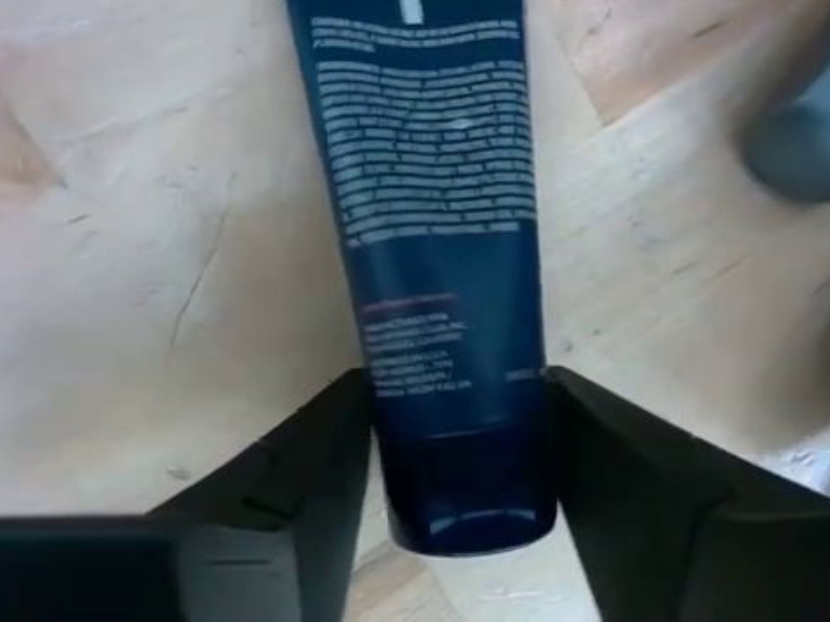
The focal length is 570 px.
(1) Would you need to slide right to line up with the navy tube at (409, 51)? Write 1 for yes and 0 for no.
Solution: 0
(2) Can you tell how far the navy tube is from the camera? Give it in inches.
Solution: 3.4
